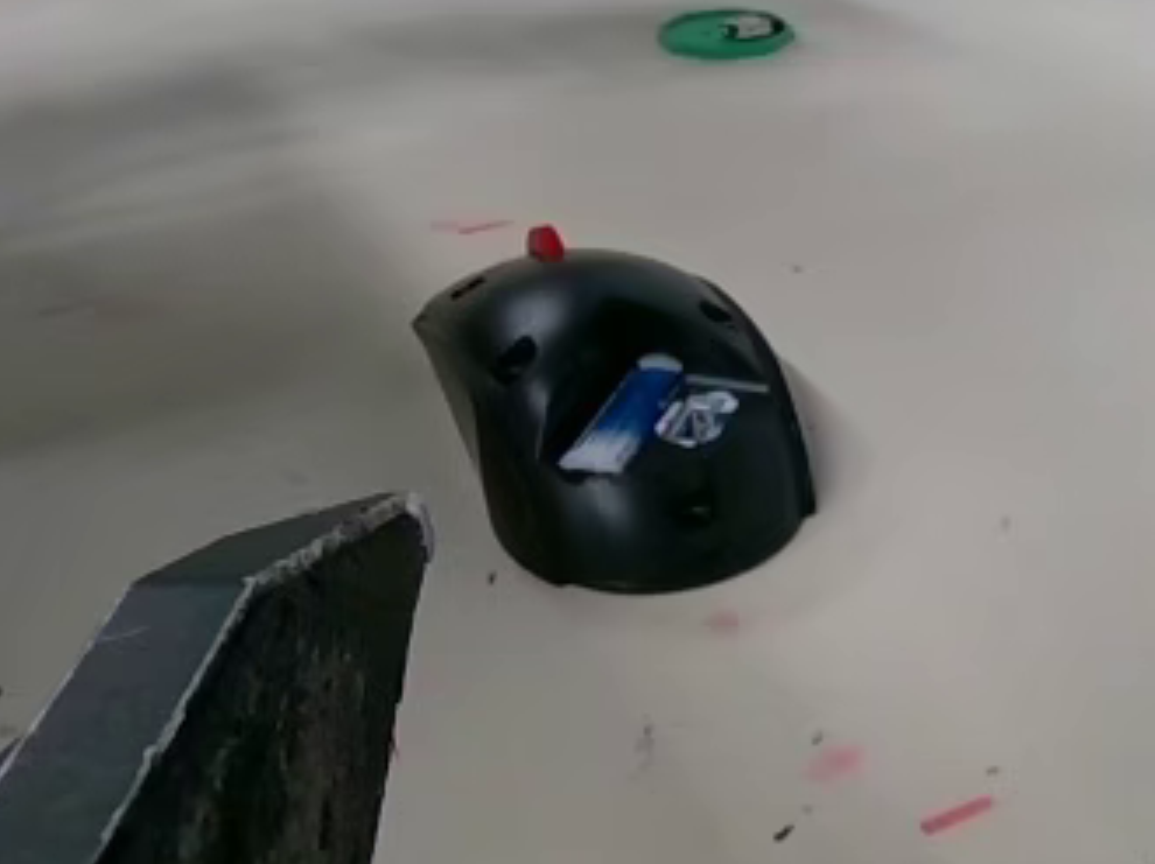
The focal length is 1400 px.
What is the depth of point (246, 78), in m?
0.47
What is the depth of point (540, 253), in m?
0.28
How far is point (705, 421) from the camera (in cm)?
24.1
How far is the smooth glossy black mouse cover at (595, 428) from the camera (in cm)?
24.9
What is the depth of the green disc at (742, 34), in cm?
50.5
